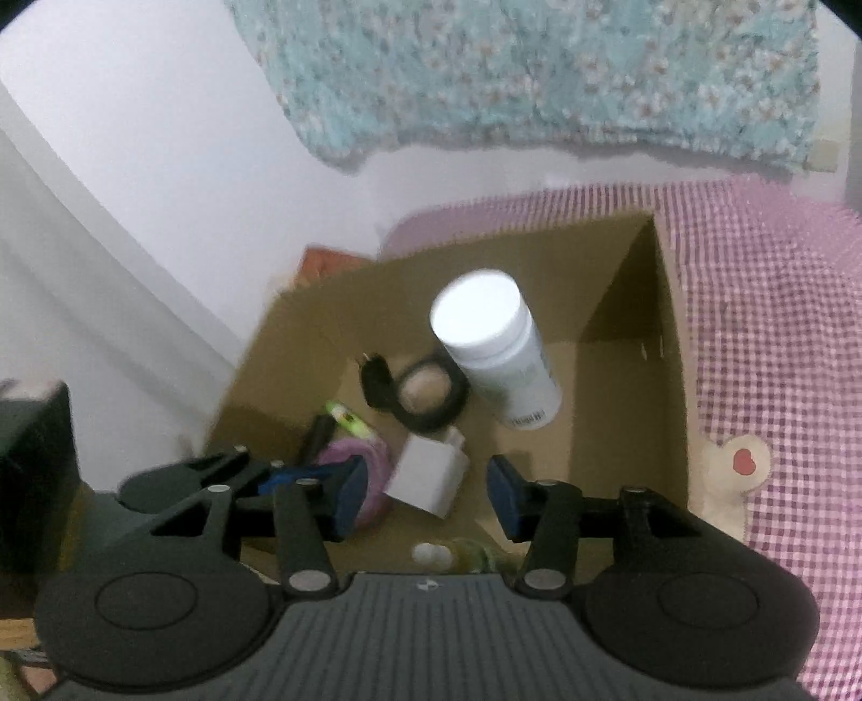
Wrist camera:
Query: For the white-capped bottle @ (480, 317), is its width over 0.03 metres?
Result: yes
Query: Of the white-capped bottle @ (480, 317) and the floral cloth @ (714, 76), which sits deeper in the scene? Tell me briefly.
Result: My answer is the floral cloth.
